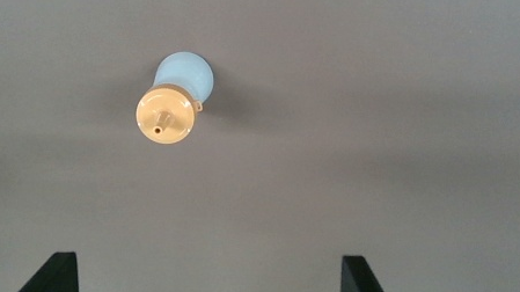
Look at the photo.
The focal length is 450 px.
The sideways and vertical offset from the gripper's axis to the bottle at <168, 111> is 53 mm to the left and 23 mm up.
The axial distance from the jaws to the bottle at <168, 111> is 241 mm.
